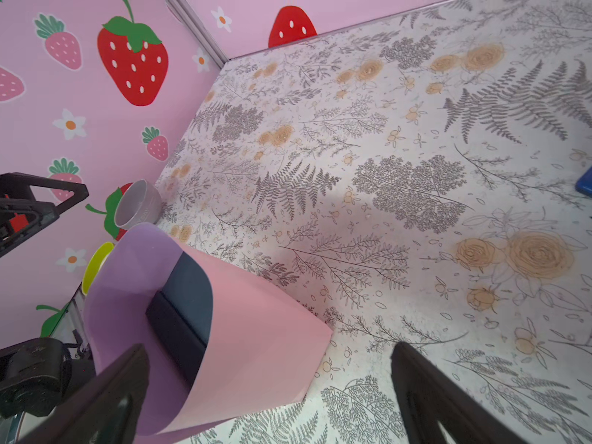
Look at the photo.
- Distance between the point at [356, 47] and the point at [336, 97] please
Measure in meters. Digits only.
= 0.110
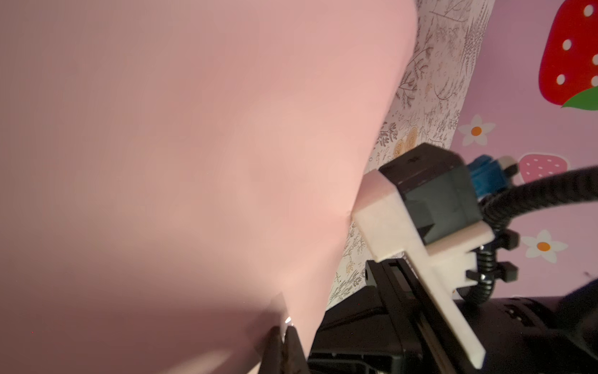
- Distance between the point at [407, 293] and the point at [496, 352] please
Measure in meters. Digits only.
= 0.044
